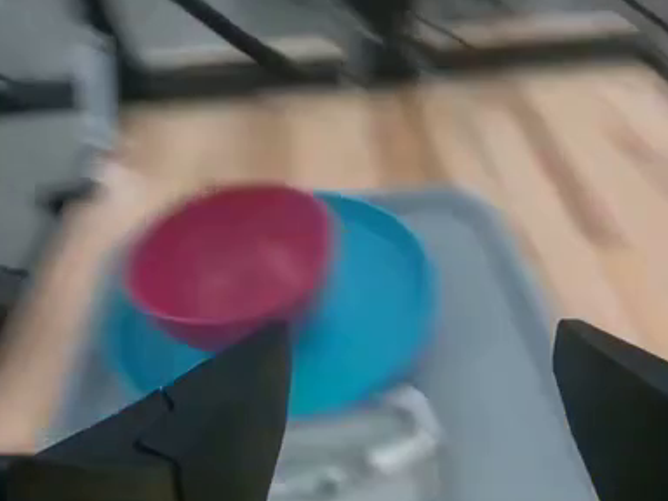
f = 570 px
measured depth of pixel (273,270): 45.6cm.
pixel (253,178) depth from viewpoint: 62.3cm.
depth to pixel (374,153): 63.8cm.
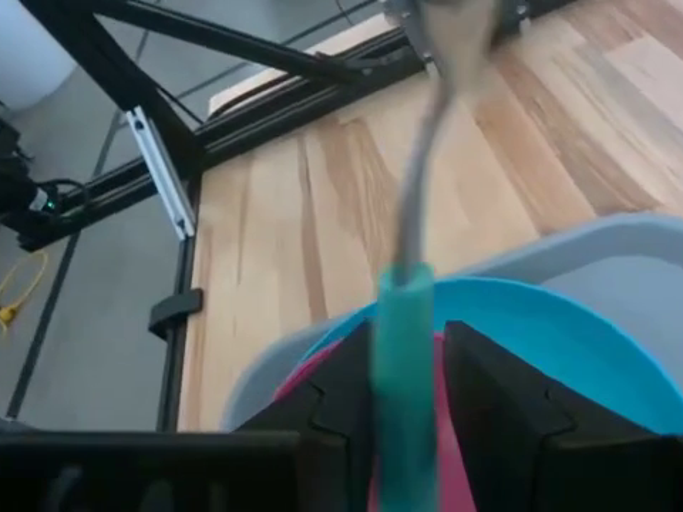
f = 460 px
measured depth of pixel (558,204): 34.9cm.
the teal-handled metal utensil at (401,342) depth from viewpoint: 7.9cm.
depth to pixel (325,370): 7.7cm.
